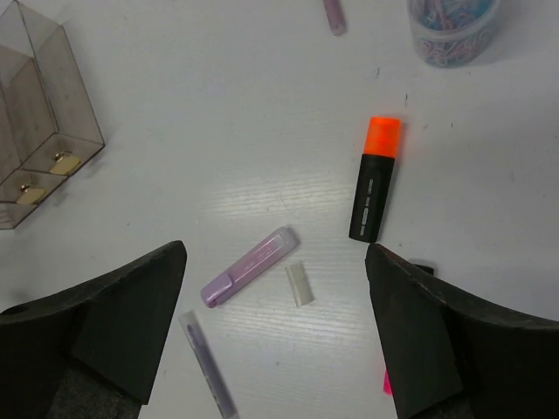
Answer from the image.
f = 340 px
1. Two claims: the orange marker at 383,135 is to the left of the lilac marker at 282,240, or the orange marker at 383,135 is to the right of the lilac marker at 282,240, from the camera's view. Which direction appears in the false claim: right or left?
left
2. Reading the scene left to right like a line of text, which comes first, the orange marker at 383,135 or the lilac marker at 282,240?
the lilac marker
